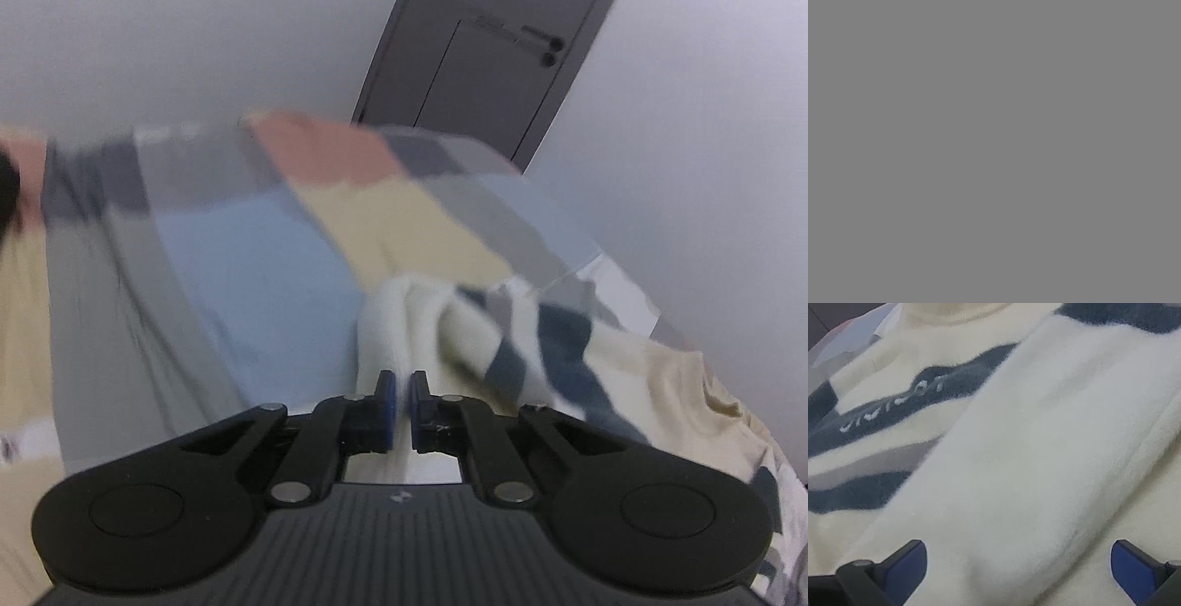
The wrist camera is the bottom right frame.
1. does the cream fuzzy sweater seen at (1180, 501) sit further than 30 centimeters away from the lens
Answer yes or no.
no
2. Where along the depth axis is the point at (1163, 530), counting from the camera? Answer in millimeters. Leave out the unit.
146
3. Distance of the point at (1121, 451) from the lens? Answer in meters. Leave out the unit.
0.163
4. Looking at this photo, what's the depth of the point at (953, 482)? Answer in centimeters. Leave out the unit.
20.5
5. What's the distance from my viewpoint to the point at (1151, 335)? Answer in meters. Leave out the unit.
0.205
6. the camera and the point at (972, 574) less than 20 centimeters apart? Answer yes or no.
yes
